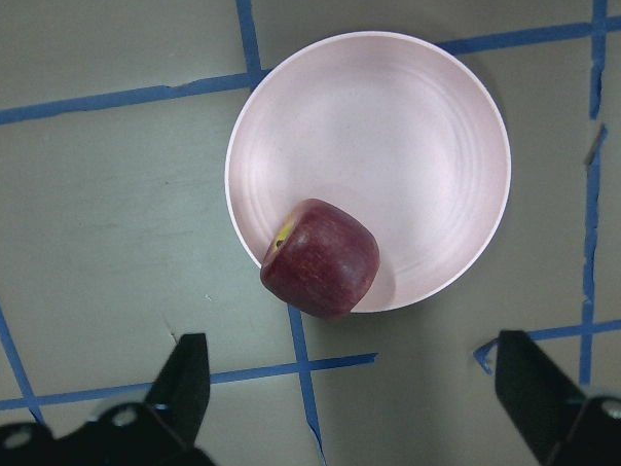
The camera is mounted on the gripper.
Need depth of pixel (62, 258) from the camera. In mm, please. about 377 millimeters
Need depth of pixel (524, 311) from the camera. In mm, please. about 394 millimeters
Need depth of pixel (348, 322) from the camera. In mm, please. about 397 millimeters
Need depth of pixel (167, 363) from the camera. In mm, please. about 124 millimeters
Need depth of pixel (572, 153) from the camera. In mm, please. about 351 millimeters
Need depth of pixel (159, 6) from the camera. In mm, please. about 318 millimeters
